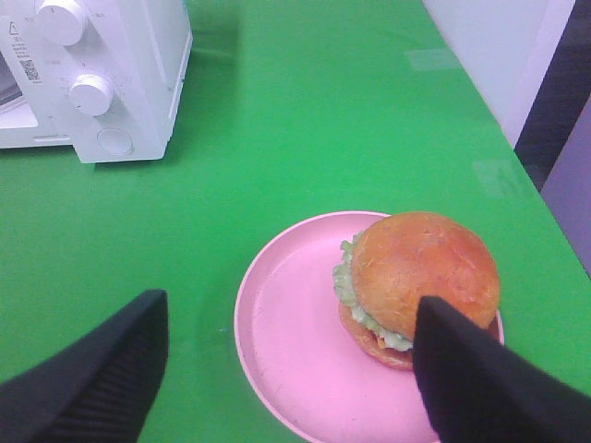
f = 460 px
The burger @ column 418, row 281 further away than the pink plate @ column 295, row 360? (Y/N)
=> N
what depth is point column 483, row 266 at
=> I'd say 12.3 inches.
From the burger @ column 418, row 281, how far is point column 224, row 364?
=> Around 6.7 inches, point to point.
Looking from the camera, how much further away is point column 323, row 214 than point column 395, row 227?
=> Around 4.2 inches, I think.
Need the closer of point column 158, row 386 and point column 224, row 364 to the camera.
=> It's point column 158, row 386.
